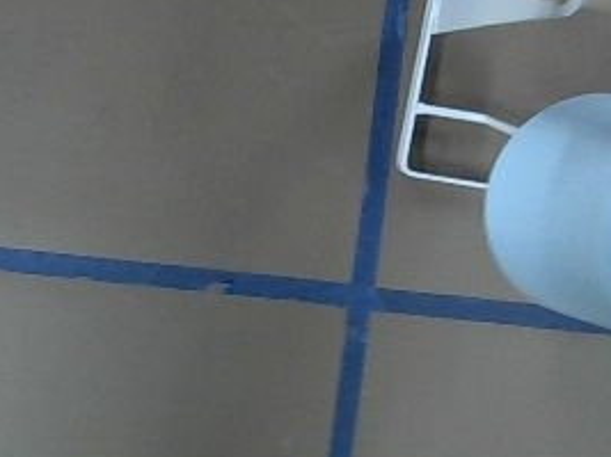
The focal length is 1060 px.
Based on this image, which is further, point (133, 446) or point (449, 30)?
point (133, 446)

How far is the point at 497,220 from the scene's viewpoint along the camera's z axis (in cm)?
35.8

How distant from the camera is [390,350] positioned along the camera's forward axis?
1.484 feet

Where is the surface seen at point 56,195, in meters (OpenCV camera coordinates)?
(-0.103, -0.014, 0.433)

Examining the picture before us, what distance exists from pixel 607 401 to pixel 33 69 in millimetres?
277

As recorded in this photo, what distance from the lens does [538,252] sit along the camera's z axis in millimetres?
330

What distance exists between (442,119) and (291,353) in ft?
0.378

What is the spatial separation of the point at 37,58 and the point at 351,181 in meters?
0.138

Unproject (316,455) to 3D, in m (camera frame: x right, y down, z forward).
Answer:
(0.005, 0.096, 0.456)

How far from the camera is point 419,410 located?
45.7cm

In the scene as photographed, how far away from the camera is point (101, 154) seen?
1.419 ft

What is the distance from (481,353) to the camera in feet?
1.494

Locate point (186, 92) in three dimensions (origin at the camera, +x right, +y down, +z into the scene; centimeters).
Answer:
(-4.9, -5.6, 43.2)

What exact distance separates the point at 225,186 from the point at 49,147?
0.074 meters

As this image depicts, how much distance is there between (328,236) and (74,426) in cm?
13.4

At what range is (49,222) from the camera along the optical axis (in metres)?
0.434

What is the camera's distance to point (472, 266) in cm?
45.0

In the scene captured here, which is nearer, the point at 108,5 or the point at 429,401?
the point at 108,5

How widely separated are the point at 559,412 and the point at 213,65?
0.675 feet

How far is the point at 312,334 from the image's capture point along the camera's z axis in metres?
0.449

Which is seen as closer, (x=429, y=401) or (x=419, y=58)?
(x=419, y=58)
